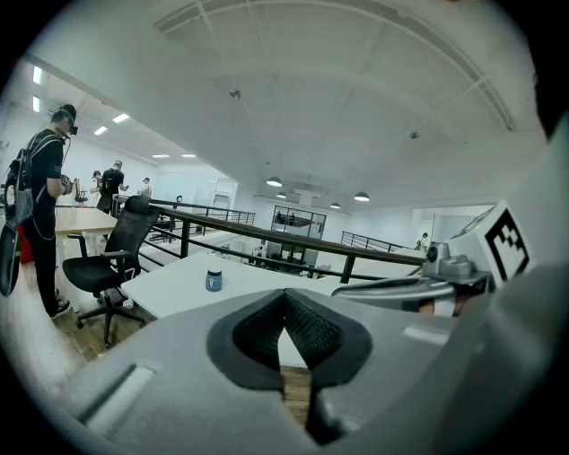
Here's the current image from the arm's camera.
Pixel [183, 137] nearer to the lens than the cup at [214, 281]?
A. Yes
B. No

B

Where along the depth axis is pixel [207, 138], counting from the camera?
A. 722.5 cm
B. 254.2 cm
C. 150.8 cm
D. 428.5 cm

B

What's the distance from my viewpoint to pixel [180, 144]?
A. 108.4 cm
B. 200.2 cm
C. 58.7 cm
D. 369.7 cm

B

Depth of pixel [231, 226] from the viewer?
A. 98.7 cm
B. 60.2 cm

A

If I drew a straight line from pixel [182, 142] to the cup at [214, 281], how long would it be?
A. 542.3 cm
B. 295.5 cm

B

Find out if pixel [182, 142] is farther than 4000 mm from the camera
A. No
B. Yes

A

